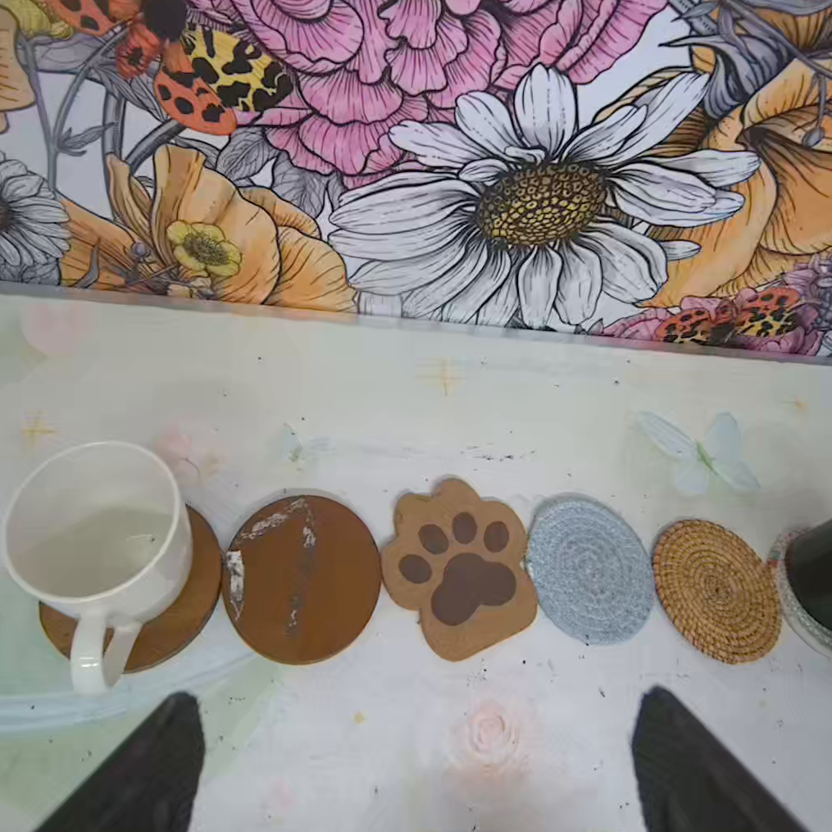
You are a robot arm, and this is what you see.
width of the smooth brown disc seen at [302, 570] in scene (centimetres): 10.7
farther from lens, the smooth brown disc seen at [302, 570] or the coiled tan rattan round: coiled tan rattan round
